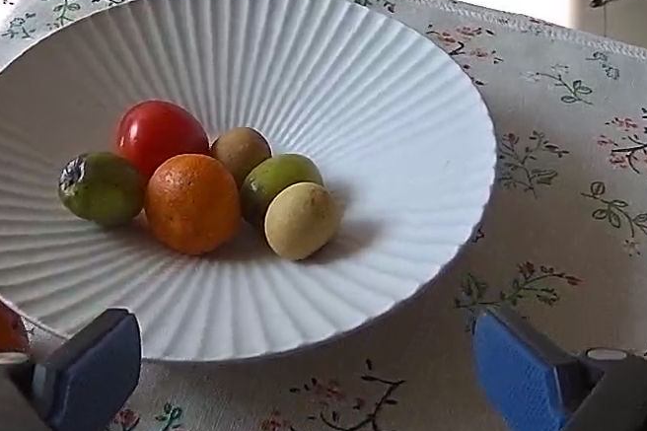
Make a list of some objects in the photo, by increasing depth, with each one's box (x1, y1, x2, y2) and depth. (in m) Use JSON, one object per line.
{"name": "beige round fruit", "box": [263, 181, 342, 260], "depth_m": 0.248}
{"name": "orange fruit", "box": [144, 154, 241, 255], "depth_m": 0.254}
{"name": "green fruit", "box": [59, 151, 145, 227], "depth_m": 0.256}
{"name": "green fruit", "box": [242, 154, 323, 225], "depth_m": 0.271}
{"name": "red tomato", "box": [116, 100, 210, 180], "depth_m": 0.284}
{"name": "beige round fruit", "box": [210, 127, 272, 186], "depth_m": 0.287}

